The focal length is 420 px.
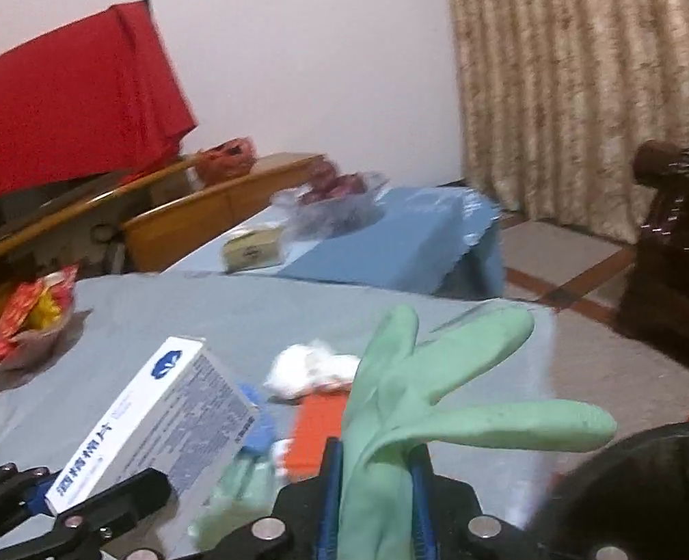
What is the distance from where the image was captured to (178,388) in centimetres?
16.0

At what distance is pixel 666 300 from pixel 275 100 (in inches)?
71.34

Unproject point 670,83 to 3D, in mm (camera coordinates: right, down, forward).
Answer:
(1405, -956, 1303)

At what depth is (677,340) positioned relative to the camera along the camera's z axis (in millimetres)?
1052

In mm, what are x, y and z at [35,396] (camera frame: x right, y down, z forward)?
(-513, 166, 534)

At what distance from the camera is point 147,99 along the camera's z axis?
126.6 centimetres

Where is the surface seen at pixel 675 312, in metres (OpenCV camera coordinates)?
(0.963, 0.056, 0.949)

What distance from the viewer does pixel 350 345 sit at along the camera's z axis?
49.5 cm

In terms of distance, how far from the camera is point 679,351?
1011 millimetres

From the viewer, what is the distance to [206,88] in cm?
169.6

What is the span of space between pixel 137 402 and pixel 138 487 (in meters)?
0.037

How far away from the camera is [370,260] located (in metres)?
0.738

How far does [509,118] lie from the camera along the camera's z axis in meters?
2.188

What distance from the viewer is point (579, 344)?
116.2 cm

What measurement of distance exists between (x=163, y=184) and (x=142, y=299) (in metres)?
0.810

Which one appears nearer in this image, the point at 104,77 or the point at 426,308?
the point at 426,308

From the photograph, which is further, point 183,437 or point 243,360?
point 243,360

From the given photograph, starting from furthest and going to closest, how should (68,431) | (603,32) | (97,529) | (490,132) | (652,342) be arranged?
(490,132) → (603,32) → (652,342) → (68,431) → (97,529)

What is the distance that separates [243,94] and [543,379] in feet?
6.094

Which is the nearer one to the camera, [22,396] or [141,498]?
[141,498]

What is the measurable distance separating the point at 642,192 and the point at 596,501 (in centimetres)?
199.8

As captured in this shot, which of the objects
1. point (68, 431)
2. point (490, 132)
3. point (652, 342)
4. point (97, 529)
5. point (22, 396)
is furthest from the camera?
point (490, 132)

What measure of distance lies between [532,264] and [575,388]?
841mm
